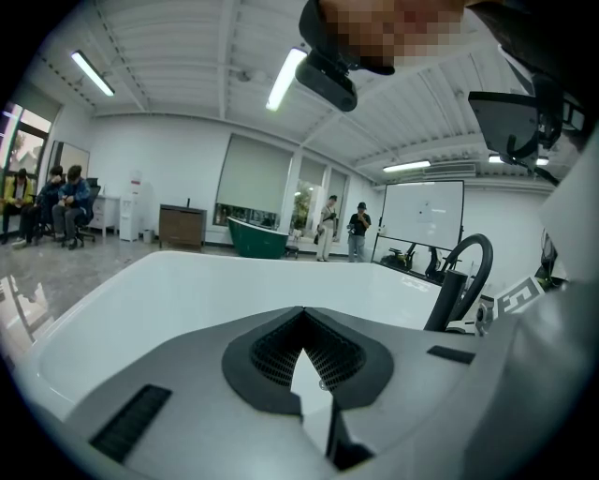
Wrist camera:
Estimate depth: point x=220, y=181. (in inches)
106.5
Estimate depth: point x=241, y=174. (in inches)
112.9
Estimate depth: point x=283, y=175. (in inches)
129.7
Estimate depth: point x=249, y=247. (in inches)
97.8
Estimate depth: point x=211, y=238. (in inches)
109.7
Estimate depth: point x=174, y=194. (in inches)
89.0
